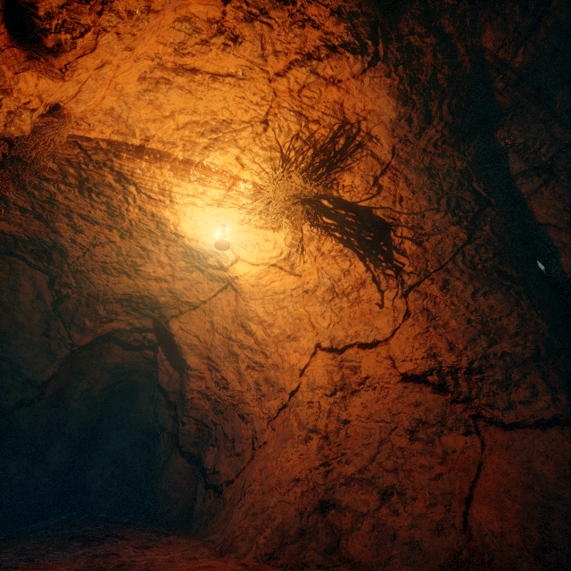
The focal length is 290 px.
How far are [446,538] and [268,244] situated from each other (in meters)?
4.59

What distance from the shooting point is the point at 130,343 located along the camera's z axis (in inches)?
267

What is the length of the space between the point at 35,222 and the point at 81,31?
4.47 m

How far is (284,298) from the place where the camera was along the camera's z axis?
218 inches

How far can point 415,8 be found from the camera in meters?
2.73

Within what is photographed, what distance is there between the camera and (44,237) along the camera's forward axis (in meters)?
5.25

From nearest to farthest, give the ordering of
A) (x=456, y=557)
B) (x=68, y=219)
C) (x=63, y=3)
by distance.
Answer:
(x=63, y=3) < (x=456, y=557) < (x=68, y=219)

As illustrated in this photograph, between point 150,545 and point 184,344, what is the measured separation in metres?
3.36

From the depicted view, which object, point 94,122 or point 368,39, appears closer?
point 368,39

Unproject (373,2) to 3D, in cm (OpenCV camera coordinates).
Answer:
(84, -270, 272)

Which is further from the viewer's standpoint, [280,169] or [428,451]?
[280,169]

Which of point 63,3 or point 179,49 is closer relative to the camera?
point 63,3

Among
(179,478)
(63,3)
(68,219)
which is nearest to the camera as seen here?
(63,3)

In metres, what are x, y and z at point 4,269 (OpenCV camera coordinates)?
(-5.35, -0.30, 5.42)

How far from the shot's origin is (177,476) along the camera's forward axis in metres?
5.72

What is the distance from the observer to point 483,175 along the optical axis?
4.01 m

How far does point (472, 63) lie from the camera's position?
122 inches

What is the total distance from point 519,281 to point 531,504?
2385 mm

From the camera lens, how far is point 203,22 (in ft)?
9.38

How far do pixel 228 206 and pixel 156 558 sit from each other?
4.94 meters

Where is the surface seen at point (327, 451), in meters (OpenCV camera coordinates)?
(0.57, 2.24, 3.86)

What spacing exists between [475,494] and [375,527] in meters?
1.09

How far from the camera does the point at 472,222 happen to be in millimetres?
3947
